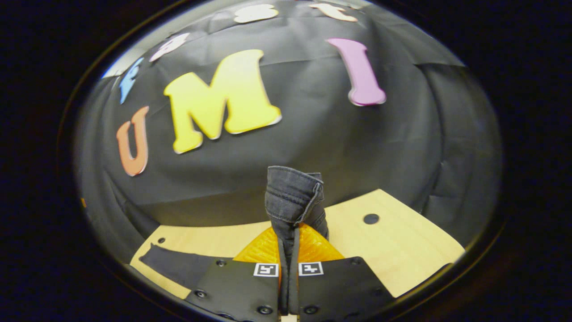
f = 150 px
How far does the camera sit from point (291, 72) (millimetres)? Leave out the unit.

327

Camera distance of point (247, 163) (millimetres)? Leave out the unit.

390

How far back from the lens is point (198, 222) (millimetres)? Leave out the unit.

429

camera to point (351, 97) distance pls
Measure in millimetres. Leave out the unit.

364

